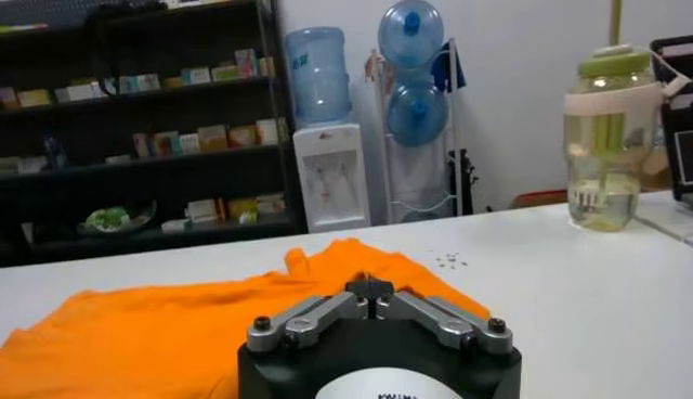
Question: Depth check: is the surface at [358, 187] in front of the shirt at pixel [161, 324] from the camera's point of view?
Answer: No.

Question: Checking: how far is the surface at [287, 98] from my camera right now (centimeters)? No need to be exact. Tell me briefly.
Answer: The surface at [287, 98] lies at roughly 185cm from the camera.

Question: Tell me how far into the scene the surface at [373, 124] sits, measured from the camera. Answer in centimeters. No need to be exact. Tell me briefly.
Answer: The camera sees the surface at [373, 124] at a depth of 193cm.

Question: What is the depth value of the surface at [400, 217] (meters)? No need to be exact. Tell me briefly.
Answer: The surface at [400, 217] sits 1.88m from the camera.

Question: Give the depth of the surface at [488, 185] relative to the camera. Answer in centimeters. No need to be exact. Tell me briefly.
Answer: From the viewpoint of this photo, the surface at [488, 185] is 202cm away.

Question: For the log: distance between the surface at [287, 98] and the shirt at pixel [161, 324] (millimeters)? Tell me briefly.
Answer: The distance from the surface at [287, 98] to the shirt at pixel [161, 324] is 1595mm.

